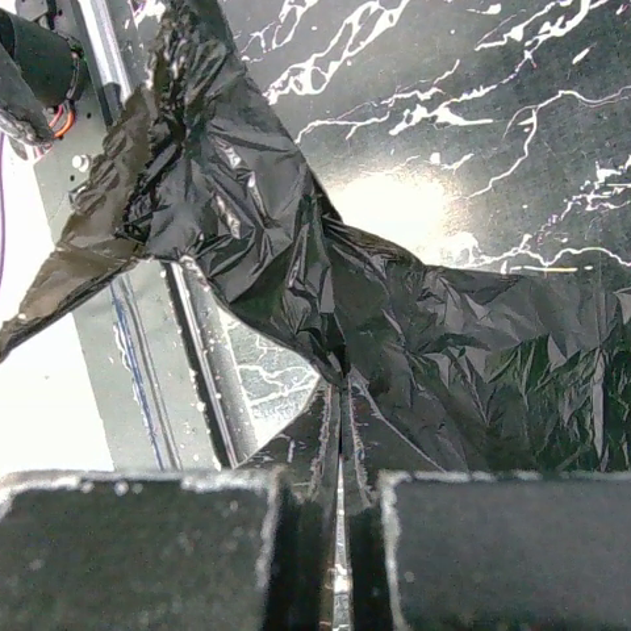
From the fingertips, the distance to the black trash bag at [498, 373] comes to 10.6 centimetres.
